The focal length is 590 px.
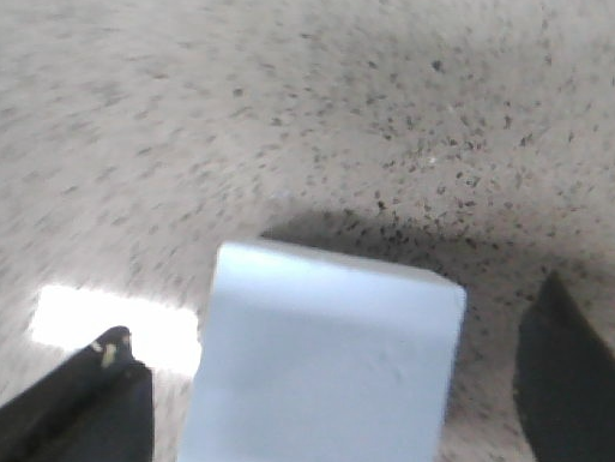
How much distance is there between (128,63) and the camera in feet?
0.65

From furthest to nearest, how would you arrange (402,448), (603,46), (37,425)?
(603,46), (402,448), (37,425)

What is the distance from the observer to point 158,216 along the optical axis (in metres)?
0.20

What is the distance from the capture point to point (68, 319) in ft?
0.66

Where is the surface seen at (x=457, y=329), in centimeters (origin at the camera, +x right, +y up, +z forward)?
(3.5, -2.3, 13.9)

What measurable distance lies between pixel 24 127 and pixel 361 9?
0.396 feet

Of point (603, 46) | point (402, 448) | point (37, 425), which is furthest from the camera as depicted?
point (603, 46)

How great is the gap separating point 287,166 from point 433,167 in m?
0.05

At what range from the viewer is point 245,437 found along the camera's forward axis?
140 millimetres

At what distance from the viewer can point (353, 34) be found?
0.20 m

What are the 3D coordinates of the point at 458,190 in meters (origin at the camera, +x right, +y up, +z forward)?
(0.051, 0.014, 0.197)

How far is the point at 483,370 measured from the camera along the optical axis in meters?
0.20

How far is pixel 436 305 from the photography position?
0.454ft

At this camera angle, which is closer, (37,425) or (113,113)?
(37,425)

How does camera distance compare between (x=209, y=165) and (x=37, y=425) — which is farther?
(x=209, y=165)

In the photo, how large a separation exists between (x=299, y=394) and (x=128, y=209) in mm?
96

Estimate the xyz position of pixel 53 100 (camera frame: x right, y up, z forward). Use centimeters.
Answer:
(-8.6, 4.4, 20.0)

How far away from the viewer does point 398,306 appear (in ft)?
0.46

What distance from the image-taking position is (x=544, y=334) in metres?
0.10

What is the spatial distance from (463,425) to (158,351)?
104mm

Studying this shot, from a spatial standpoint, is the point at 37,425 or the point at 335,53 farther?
the point at 335,53

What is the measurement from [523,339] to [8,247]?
16.8 centimetres

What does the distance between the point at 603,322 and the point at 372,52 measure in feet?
0.39
